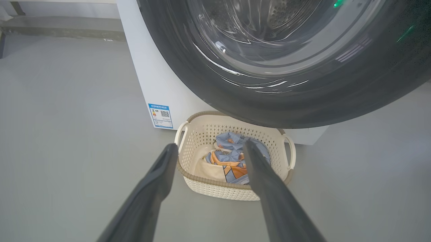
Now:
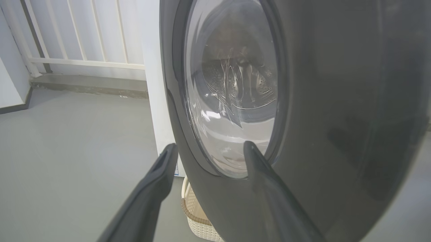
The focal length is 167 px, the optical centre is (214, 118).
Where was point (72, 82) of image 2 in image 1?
[47, 24]
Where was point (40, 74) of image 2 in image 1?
[10, 16]
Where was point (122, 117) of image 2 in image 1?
[108, 64]
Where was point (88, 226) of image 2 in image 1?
[78, 181]
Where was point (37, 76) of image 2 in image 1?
[8, 20]
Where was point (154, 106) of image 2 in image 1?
[132, 42]
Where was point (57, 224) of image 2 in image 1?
[45, 180]
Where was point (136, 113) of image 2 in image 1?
[124, 59]
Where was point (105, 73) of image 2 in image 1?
[84, 12]
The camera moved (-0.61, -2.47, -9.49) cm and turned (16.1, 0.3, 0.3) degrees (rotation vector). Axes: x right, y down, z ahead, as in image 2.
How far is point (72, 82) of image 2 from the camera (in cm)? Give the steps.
In image 1: (47, 24)
Lens distortion: too large to triangulate
Depth ≈ 118.6 cm
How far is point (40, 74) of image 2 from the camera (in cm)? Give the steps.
In image 1: (10, 16)
Lens distortion: too large to triangulate
Depth ≈ 120.9 cm
